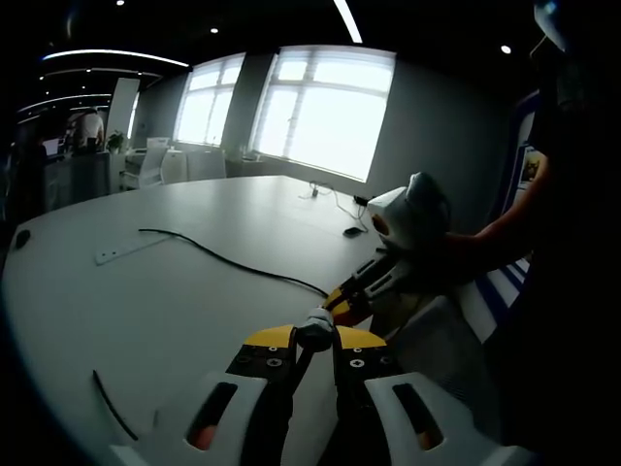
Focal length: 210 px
(1) Checking: how far is pixel (163, 368) from my camera right now?
Solution: roughly 7.3 inches
(2) What's the extra depth of pixel (293, 116) beyond pixel (183, 216)?
Solution: roughly 74.2 inches
(3) How far apart, point to point, are pixel (430, 182) and pixel (183, 216)?
Solution: roughly 29.8 inches
(4) Report the point-to-point distance between pixel (192, 104) and pixel (185, 272).
Solution: roughly 186.9 inches
